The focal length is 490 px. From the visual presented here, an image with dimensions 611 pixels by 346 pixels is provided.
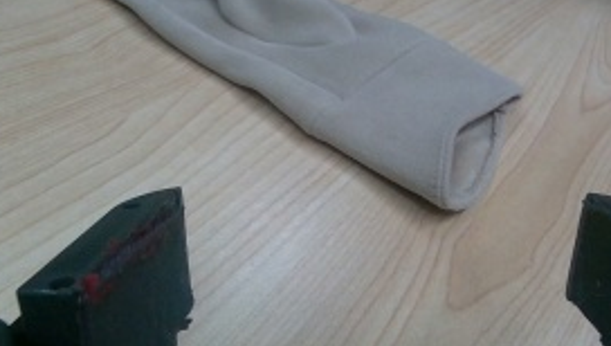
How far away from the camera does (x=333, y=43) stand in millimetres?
213

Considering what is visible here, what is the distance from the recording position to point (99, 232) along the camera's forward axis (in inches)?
3.12

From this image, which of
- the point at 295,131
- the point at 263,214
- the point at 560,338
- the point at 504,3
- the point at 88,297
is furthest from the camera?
the point at 504,3

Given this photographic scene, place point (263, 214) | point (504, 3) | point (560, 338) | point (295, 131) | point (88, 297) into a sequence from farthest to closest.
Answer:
point (504, 3)
point (295, 131)
point (263, 214)
point (560, 338)
point (88, 297)

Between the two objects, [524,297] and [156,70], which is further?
[156,70]

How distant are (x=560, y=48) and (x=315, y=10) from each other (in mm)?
130

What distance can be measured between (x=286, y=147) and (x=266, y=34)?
0.224 feet

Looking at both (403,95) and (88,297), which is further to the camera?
(403,95)

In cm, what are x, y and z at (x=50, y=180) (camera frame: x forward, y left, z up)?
(15.9, 8.1, -0.3)

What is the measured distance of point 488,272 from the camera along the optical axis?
0.144 metres

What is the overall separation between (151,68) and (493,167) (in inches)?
5.58

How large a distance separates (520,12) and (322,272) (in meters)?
0.213

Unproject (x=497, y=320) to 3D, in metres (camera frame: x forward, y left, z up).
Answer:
(0.132, -0.054, -0.042)

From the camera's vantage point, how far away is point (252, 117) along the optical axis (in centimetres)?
18.9

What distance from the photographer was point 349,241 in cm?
14.9

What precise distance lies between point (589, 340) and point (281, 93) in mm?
135

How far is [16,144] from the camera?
171 mm

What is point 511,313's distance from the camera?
134 mm

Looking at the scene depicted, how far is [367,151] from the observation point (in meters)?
0.172

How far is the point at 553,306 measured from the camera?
0.136 meters

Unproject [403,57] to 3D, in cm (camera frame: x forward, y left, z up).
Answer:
(20.7, -4.2, 4.9)

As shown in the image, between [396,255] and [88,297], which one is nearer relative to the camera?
[88,297]

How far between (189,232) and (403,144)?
3.06 inches
